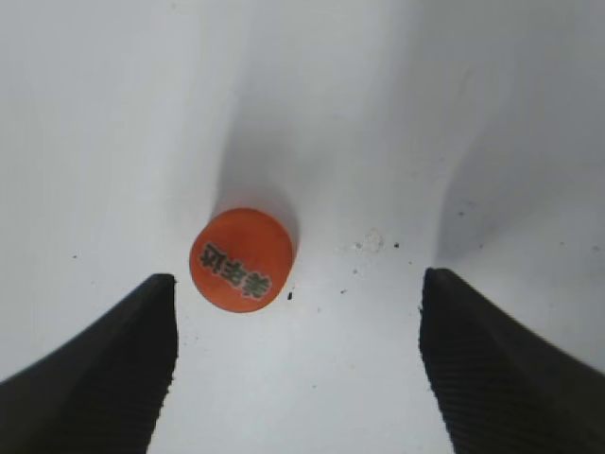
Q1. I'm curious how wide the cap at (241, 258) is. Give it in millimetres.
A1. That'd be about 26 mm.

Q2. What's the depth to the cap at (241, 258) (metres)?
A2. It's about 0.121 m away.

